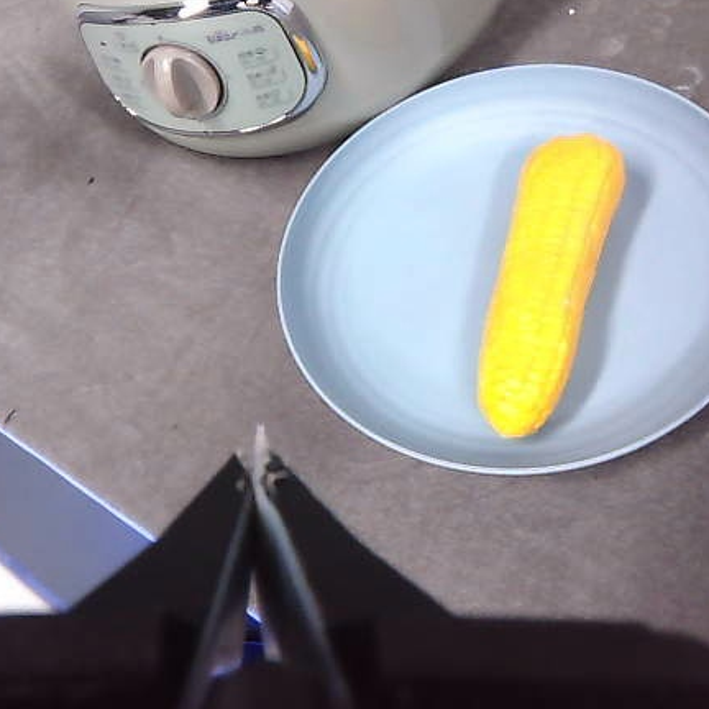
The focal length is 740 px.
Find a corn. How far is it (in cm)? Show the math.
Position in the image: (550, 279)
Edge pixels: (499, 433), (585, 135)
Apparent span = sqrt((585 - 499)**2 + (433 - 135)**2) = 310 px
Real span ~ 13.0 cm
Depth = focal length * real span / apparent span = 740 * 13.0 / 310 = 31.0 cm
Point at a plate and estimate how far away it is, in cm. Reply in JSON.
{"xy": [375, 299], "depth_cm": 34.9}
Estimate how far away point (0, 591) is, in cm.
35.4
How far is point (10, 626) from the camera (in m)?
0.056
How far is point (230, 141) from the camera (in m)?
0.384
